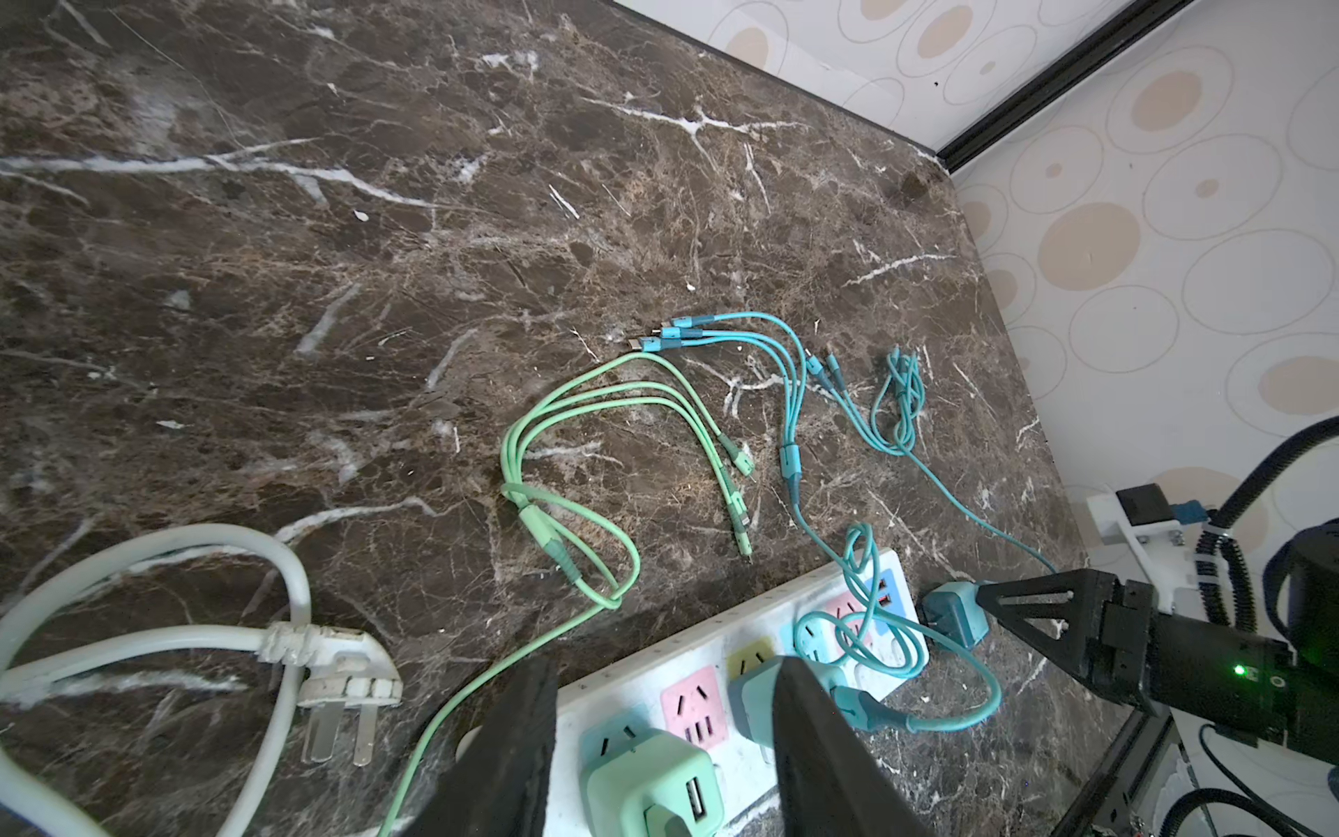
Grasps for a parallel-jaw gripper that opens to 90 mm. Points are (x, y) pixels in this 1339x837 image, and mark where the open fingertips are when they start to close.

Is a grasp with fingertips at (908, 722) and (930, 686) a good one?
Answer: No

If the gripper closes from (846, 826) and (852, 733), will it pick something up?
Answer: No

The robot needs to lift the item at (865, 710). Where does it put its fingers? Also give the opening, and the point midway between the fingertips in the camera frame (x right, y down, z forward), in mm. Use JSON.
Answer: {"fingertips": [[915, 673], [925, 735]], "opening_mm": 26, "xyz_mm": [128, 133, 233]}

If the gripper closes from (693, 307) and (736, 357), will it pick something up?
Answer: Yes

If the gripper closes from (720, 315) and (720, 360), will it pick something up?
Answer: Yes

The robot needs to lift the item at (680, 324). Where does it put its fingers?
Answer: [[713, 297], [713, 381]]

